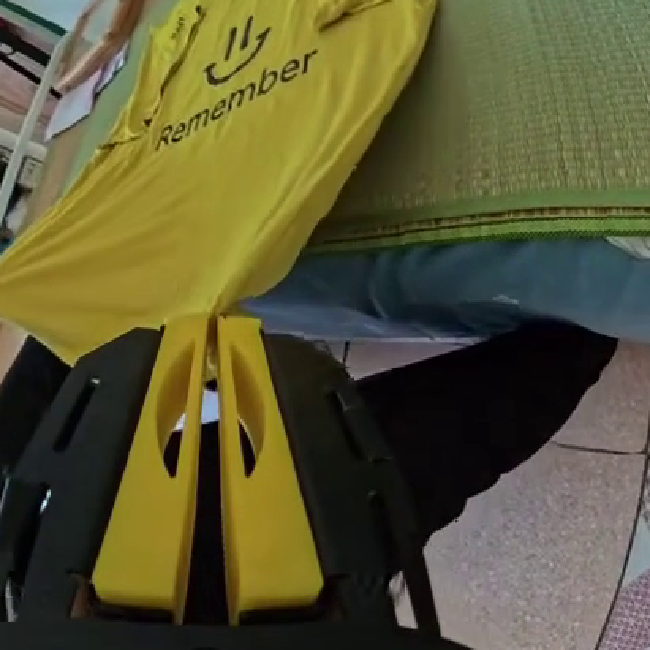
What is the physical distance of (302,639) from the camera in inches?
1.93

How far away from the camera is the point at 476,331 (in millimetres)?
531

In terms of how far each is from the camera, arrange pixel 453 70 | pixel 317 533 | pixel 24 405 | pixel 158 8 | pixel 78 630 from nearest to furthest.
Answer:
pixel 78 630 < pixel 317 533 < pixel 453 70 < pixel 24 405 < pixel 158 8

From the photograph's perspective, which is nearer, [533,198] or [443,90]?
[533,198]

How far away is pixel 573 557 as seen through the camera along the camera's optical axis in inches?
27.60

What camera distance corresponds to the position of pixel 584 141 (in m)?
0.303

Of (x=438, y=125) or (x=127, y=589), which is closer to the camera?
(x=127, y=589)

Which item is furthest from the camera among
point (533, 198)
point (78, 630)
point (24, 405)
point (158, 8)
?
point (158, 8)

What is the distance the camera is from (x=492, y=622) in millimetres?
745

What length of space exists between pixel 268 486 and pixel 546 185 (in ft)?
1.070

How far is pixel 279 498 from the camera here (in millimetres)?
73

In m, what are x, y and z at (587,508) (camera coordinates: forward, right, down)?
(0.715, 0.494, 0.317)

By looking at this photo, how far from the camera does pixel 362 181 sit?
1.362 ft

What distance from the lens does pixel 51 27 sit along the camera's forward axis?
124.2cm

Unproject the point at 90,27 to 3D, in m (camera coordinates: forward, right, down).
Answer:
(1.067, -0.671, -0.949)

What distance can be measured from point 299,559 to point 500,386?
0.403 metres

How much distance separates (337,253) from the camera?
16.34 inches

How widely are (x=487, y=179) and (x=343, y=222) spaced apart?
137mm

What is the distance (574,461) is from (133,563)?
87.9cm

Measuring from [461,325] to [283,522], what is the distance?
474mm

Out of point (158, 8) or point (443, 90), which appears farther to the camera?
point (158, 8)

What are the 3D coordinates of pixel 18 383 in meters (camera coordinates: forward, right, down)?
(0.580, -0.479, 0.094)

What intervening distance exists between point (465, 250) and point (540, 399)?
0.193m
